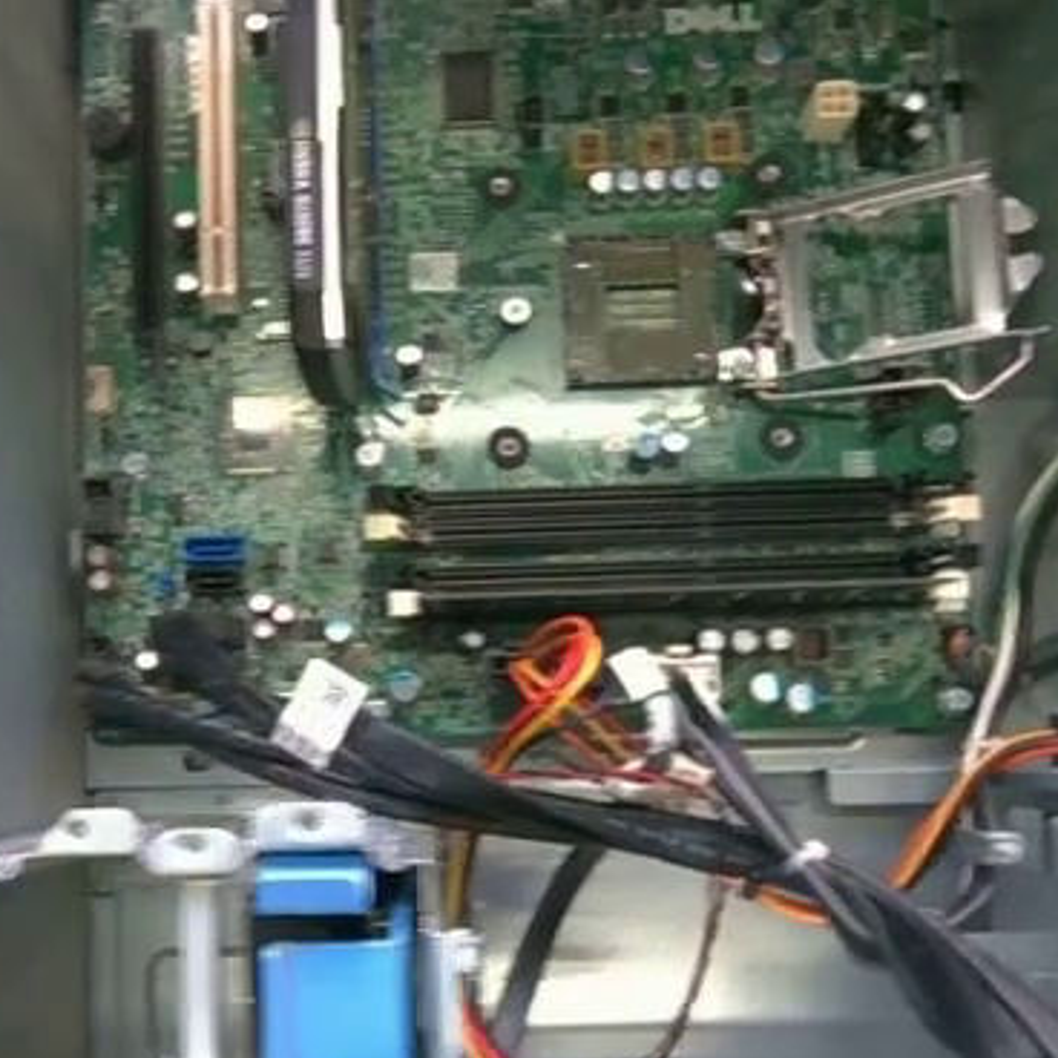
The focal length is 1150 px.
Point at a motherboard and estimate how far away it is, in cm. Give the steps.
Location: (516, 309)
Edges: (90, 367), (970, 367)
Apparent span = 970 − 90 = 880 px
Actual span ≈ 23.7 cm
Depth = focal length × actual span ÷ apparent span = 1150 × 23.7 ÷ 880 = 31.0 cm
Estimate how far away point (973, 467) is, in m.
0.32
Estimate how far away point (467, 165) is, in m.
0.32
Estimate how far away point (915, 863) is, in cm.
29.2
